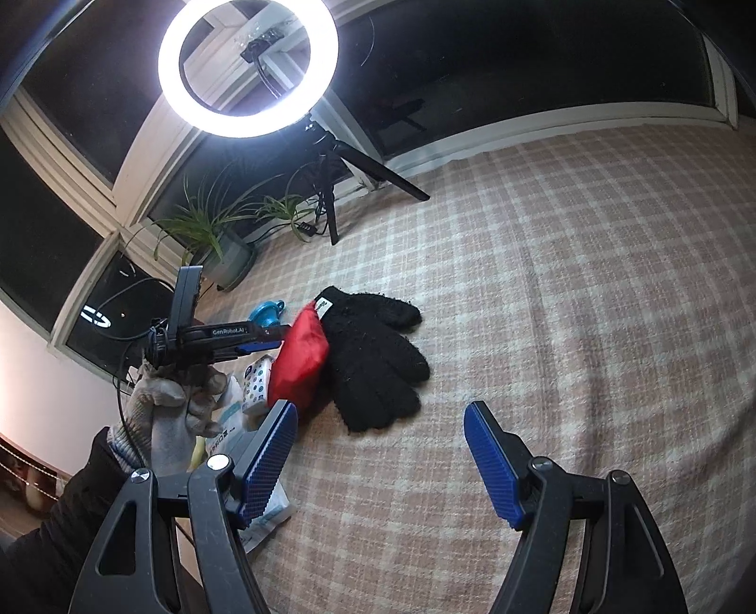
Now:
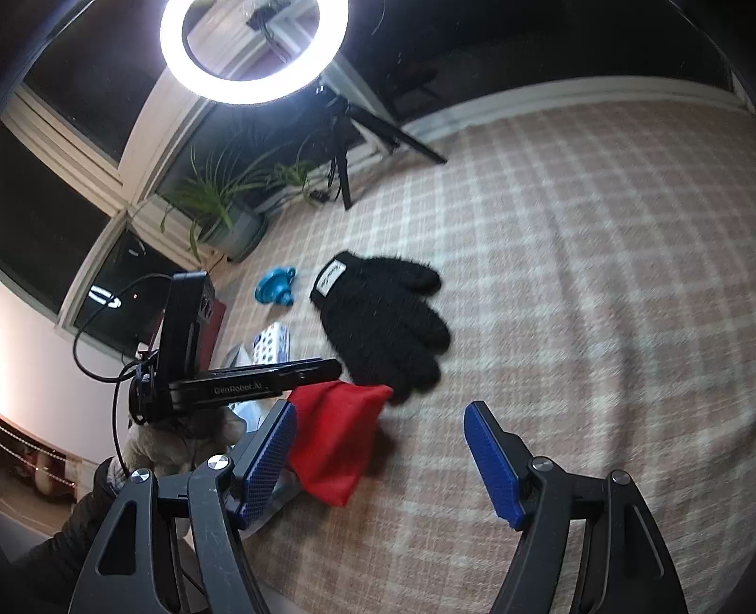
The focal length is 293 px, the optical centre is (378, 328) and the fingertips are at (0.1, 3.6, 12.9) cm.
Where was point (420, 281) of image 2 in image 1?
[401, 318]
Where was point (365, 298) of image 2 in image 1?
[351, 334]
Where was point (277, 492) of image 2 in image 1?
[270, 514]
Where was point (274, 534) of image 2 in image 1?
[267, 554]
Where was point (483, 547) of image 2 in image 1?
[462, 562]
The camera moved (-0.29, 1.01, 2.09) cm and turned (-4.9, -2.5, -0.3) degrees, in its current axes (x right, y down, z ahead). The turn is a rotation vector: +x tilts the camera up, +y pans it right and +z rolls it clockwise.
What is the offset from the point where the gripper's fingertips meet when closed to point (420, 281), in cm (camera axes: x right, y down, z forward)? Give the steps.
In image 1: (401, 318)
Lens distortion: too large to triangulate
Depth by eye ~ 27.6 cm
Right of the camera = (x - centre x) * depth / focal length = (420 - 378) * 27.6 / 293 = 4.0 cm
Down from the camera = (y - centre y) * depth / focal length = (281 - 328) * 27.6 / 293 = -4.4 cm
Offset = (right, down, depth) - fingertips = (4.0, -4.4, 27.6) - (0.1, 3.6, 12.9) = (3.9, -8.0, 14.7) cm
If I closed now, would that point be between the fingertips? no
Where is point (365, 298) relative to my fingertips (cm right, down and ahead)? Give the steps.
In image 1: (351, 334)
Lens distortion: small
With the camera's turn undone = (351, 334) rotated by (4.9, 2.5, 0.3) degrees = (364, 309)
Disparity in y = 309 - 298 = 11 px
Pixels from centre = 309 - 328 = -19 px
Depth = (focal length * move down - pixels from centre * move ahead) / disparity = (293 * 1.01 - (-19) * 2.09) / 11 = (295.93 - (-39.71)) / 11 = 335.64 / 11 = 30.5 cm
Right of the camera = (x - centre x) * depth / focal length = (365 - 378) * 30.5 / 293 = -1.4 cm
Down from the camera = (y - centre y) * depth / focal length = (298 - 328) * 30.5 / 293 = -3.1 cm
Offset = (right, down, depth) - fingertips = (-1.4, -3.1, 30.5) - (0.1, 3.6, 12.9) = (-1.5, -6.7, 17.6) cm
If I closed now, would that point be between the fingertips? no
